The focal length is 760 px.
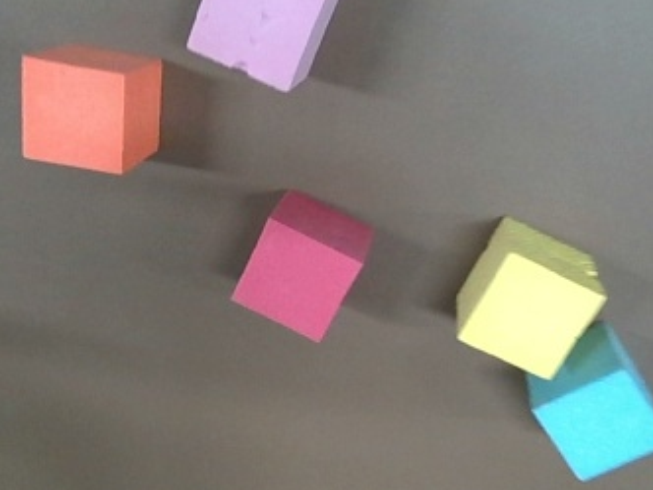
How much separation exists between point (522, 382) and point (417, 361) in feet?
0.23

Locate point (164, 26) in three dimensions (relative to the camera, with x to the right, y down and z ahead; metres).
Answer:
(-0.099, -0.132, 0.463)

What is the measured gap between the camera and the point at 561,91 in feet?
1.44

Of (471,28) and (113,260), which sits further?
(113,260)

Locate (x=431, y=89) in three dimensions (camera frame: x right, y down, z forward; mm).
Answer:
(61, -91, 451)

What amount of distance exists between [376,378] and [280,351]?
0.07 m

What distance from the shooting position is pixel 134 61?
17.70 inches

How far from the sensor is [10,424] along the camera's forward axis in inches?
23.37

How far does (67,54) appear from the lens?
444 mm

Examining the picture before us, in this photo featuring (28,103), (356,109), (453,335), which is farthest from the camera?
(453,335)

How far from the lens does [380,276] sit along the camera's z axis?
0.50 meters

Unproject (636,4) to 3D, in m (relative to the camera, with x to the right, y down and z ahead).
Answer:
(0.167, -0.129, 0.417)

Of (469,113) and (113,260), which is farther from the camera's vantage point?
(113,260)

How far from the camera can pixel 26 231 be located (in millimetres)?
528

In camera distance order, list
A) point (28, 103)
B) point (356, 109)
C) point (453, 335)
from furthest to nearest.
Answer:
point (453, 335), point (356, 109), point (28, 103)

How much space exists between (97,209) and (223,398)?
0.16 metres

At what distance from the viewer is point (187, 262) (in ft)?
1.70

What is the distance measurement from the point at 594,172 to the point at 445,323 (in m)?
0.13

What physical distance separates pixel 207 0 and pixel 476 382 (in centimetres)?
29.9

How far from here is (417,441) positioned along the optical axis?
54.0cm

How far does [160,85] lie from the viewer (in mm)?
474

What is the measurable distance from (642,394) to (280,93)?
275 mm
